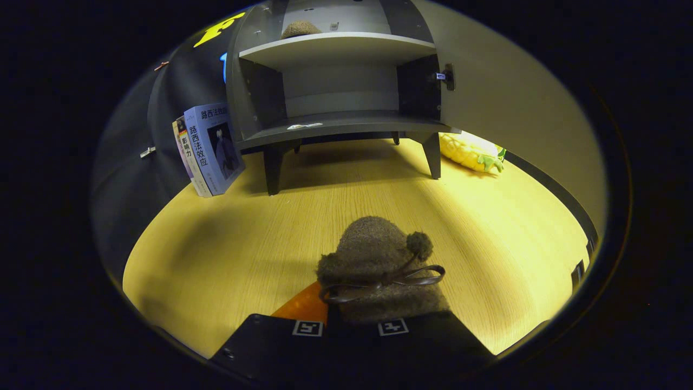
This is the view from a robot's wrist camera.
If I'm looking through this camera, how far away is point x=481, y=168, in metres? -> Roughly 0.341 metres from the viewpoint.
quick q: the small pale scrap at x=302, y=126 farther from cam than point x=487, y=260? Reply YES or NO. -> YES
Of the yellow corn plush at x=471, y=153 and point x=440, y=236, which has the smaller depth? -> Point x=440, y=236 sits closer.
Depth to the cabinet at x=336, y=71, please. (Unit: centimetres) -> It's 37.5 centimetres away.
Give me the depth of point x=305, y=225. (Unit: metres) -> The depth is 0.246 metres.
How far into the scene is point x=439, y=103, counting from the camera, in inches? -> 9.2 inches from the camera.
